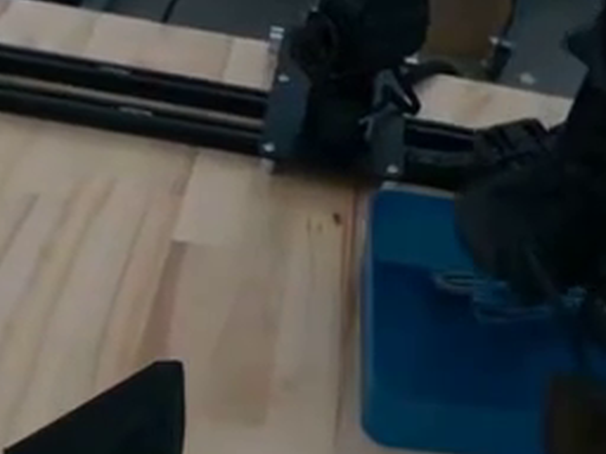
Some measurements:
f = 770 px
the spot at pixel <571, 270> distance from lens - 18.5 in
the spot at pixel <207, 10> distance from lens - 101.1 in
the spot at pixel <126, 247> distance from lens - 23.4 in
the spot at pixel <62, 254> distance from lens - 22.9 in
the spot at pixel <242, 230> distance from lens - 24.7 in
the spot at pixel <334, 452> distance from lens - 19.4 in
